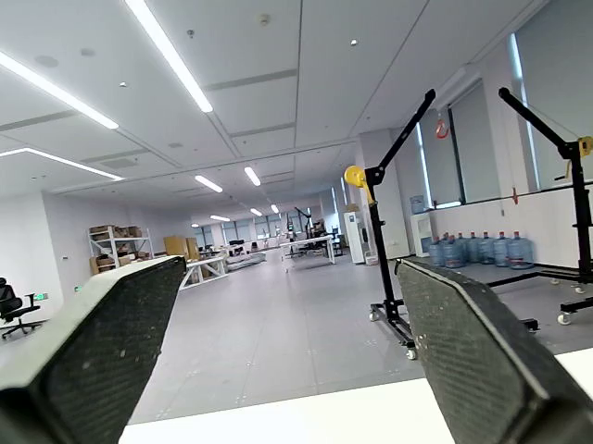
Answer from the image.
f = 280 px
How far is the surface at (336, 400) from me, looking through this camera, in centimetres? 39.6 cm
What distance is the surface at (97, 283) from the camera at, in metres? 0.064 m
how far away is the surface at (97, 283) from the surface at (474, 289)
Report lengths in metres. 0.085 m
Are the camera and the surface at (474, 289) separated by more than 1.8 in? yes
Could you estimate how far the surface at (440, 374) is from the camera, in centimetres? 7.3 cm
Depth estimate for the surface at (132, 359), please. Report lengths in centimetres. 6.8 cm
